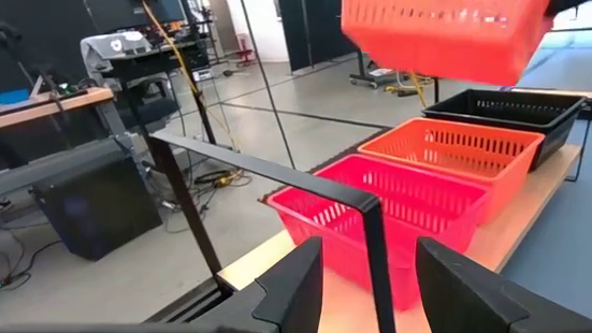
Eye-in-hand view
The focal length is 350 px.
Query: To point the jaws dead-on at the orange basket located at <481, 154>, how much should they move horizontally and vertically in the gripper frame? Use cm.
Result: Move the gripper 15.9 cm to the right and 3.8 cm down.
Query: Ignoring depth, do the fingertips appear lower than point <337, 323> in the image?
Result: No.
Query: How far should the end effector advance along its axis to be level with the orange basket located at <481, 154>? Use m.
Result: I'd say 0.308 m.
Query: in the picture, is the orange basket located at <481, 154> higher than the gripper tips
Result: Yes.
